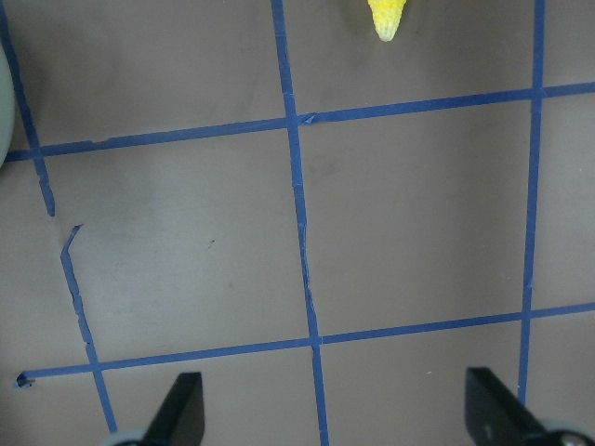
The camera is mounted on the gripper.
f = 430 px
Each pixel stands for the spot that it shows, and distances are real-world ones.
Quick check: how far is the spot at [521, 321] from the spot at [99, 98]? 50.0 centimetres
Quick check: how far is the spot at [218, 147] from the spot at [441, 400]? 39.1 centimetres
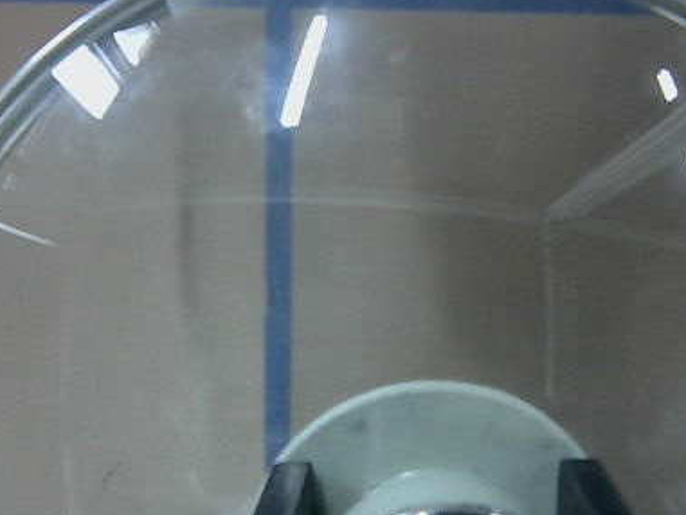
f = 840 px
Quick check: how far is the spot at [179, 319] from the spot at [125, 182]? 5.3 centimetres
Quick check: how far is the spot at [442, 461] from the spot at [474, 371]? 15.8 centimetres
